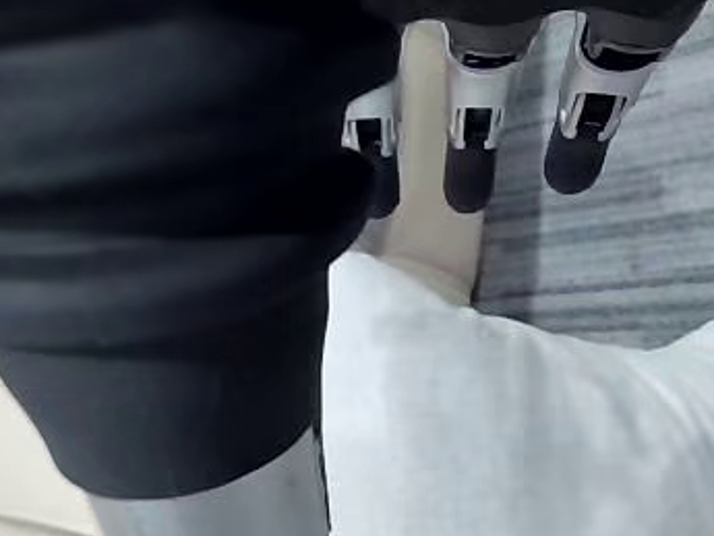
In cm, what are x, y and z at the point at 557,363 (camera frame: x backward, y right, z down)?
(-38.6, 12.7, 6.0)

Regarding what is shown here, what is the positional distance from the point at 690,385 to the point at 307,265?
0.461 m

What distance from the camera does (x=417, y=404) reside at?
0.322 metres

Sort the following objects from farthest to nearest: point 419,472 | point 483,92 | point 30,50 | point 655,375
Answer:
point 655,375, point 419,472, point 483,92, point 30,50

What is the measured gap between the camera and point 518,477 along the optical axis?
1.075ft

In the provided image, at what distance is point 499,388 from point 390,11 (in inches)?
11.97

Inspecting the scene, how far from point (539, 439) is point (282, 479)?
0.304 m

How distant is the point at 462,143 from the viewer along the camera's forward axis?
181mm

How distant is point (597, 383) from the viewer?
1.302 feet

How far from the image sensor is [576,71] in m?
0.147

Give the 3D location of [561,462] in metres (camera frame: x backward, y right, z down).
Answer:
(-0.347, 0.118, 0.112)

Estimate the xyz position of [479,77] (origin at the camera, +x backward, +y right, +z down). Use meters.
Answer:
(-0.155, 0.030, -0.046)

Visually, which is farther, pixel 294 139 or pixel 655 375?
pixel 655 375

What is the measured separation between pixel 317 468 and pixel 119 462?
24 mm

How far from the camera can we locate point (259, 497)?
0.229 ft

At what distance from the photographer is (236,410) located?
0.065m

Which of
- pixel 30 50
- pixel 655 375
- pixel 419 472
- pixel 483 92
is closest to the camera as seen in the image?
pixel 30 50

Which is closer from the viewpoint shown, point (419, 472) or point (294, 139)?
point (294, 139)

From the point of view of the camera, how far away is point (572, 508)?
0.341 meters

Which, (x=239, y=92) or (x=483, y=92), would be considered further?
(x=483, y=92)

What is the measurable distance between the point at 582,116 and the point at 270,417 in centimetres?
12.2

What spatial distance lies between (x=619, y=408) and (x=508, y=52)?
31.6 centimetres

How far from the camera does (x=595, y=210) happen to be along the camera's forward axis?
0.608 m
